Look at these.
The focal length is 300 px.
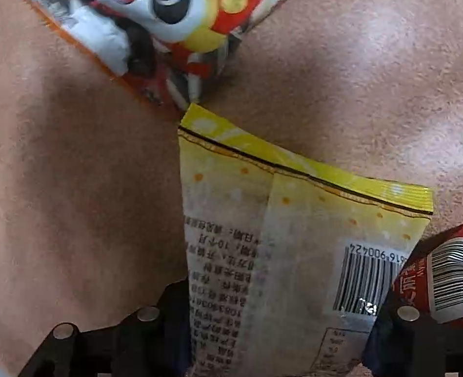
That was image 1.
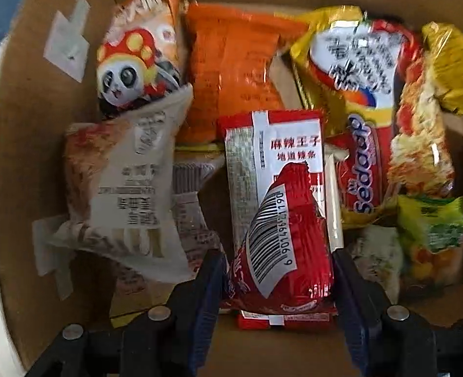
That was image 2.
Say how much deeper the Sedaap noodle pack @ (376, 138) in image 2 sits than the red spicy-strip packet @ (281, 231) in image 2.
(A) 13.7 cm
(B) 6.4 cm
(B)
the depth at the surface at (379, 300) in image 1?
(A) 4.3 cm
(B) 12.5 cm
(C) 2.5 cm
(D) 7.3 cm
(D)
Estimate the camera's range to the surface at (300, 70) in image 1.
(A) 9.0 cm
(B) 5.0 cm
(A)
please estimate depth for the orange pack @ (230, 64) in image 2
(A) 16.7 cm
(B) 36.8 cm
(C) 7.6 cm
(A)
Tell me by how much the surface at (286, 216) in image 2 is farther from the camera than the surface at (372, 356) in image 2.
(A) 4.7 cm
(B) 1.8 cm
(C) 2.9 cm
(A)
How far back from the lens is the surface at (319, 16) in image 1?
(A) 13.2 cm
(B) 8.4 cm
(B)
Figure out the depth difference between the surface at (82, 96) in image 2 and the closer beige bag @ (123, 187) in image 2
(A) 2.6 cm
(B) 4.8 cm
(B)
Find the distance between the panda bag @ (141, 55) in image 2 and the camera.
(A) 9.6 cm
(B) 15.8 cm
(B)
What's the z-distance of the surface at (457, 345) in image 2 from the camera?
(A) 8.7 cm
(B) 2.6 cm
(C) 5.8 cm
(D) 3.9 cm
(C)
